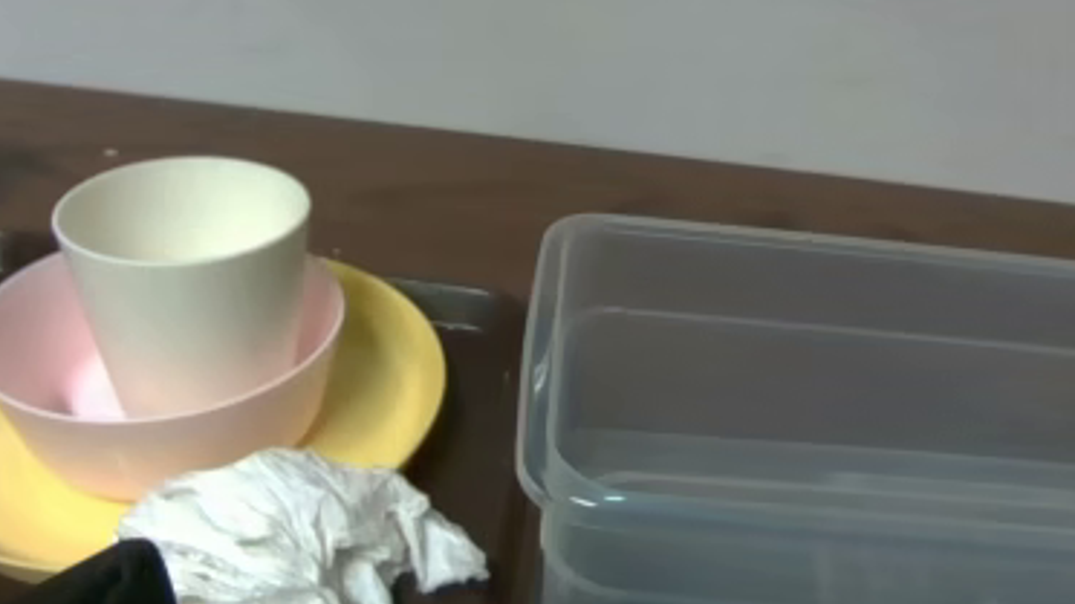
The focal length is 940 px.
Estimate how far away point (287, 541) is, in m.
0.253
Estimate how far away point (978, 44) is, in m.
0.574
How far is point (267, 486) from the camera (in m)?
0.258
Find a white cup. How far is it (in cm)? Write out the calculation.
Location: (180, 229)
Opposite edges: (89, 315), (305, 233)
Size in pixels = √((305 − 89)² + (315 − 233)²) = 231 px
Actual size ≈ 7.0 cm
Depth = focal length × actual size / size in pixels = 940 × 7.0 / 231 = 28.5 cm
